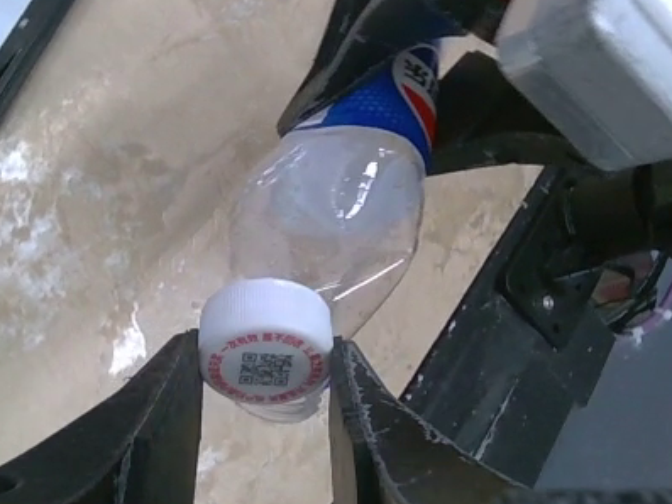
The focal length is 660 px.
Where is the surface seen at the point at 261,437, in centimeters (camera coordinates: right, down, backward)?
(-3.9, 9.6, -34.4)

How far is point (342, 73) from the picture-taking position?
22.5 centimetres

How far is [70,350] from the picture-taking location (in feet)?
0.98

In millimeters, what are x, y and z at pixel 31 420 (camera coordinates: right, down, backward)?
(-135, 74, -285)

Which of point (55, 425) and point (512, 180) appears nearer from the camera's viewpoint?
point (55, 425)

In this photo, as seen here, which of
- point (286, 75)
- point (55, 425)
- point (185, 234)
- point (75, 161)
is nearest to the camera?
point (55, 425)

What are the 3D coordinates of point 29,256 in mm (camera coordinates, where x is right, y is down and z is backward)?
(-141, 2, -294)

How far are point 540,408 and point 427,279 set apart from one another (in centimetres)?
12.0

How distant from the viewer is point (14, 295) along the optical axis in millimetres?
289

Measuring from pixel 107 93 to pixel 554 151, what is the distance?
0.736 feet

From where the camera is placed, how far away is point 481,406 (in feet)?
1.39

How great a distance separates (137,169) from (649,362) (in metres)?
0.41

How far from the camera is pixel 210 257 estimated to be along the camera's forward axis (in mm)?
344

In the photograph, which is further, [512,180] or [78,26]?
[512,180]

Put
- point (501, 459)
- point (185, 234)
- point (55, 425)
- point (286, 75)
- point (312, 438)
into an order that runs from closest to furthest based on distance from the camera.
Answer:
point (55, 425) → point (185, 234) → point (312, 438) → point (286, 75) → point (501, 459)

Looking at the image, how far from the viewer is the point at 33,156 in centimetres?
30.2

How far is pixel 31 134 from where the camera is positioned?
0.30m

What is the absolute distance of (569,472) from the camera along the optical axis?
452mm

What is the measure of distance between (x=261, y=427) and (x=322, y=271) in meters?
0.18

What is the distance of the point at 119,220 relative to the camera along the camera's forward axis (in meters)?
0.32

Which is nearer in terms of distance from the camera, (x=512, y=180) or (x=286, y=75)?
(x=286, y=75)

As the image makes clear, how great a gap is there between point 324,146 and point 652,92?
10.5 centimetres

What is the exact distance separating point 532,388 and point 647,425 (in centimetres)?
12.5
